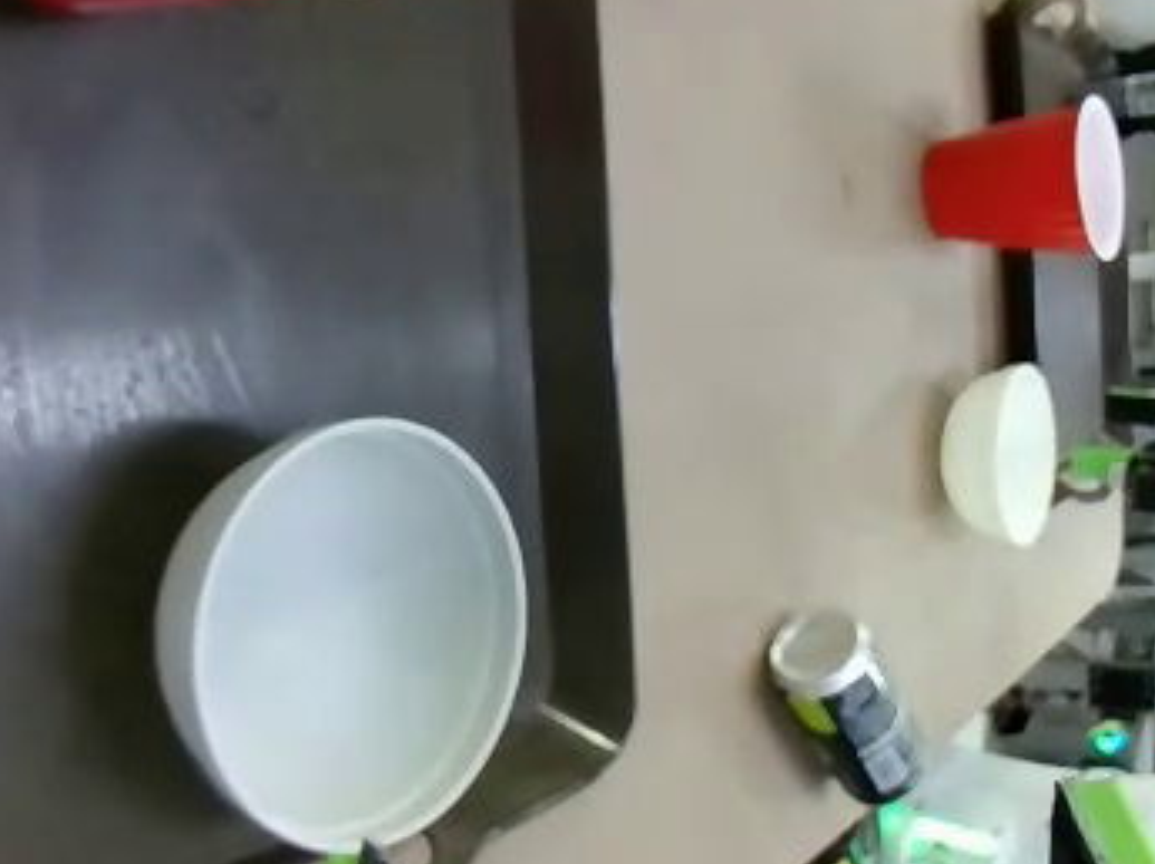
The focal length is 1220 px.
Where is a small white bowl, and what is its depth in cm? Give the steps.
Pixel: (999, 430)
Endpoints: (999, 370), (999, 540)
Size in the image = 540 − 370 = 170 px
True size ≈ 10.4 cm
Depth = focal length × true size / size in the image = 1220 × 10.4 / 170 = 74.6 cm
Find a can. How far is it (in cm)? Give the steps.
Pixel: (821, 654)
Endpoints: (806, 727), (889, 684)
Size in the image = √((889 − 806)² + (727 − 684)²) = 93 px
True size ≈ 4.5 cm
Depth = focal length × true size / size in the image = 1220 × 4.5 / 93 = 59.0 cm
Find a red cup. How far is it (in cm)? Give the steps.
Pixel: (1016, 185)
Endpoints: (1022, 118), (1022, 249)
Size in the image = 249 − 118 = 131 px
True size ≈ 7.8 cm
Depth = focal length × true size / size in the image = 1220 × 7.8 / 131 = 72.6 cm
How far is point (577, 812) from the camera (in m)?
0.455
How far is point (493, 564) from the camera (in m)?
0.345
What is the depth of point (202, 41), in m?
0.316
